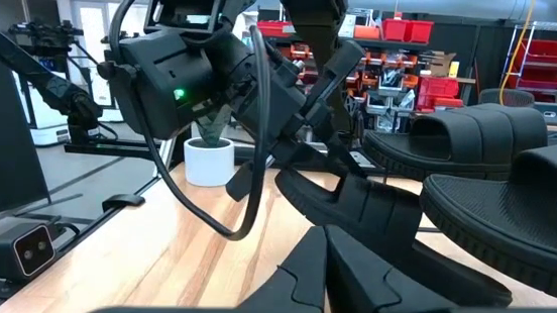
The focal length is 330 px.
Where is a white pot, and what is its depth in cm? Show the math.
Pixel: (210, 170)
Edges: (185, 162), (234, 162)
Span in the image = 234 - 185 = 49 px
True span ~ 9.1 cm
Depth = focal length * true span / span in the image = 330 * 9.1 / 49 = 61.3 cm
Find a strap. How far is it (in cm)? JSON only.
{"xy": [443, 122], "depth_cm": 25.9}
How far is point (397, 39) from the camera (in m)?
1.96
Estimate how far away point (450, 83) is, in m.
2.19
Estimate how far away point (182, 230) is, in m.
0.46
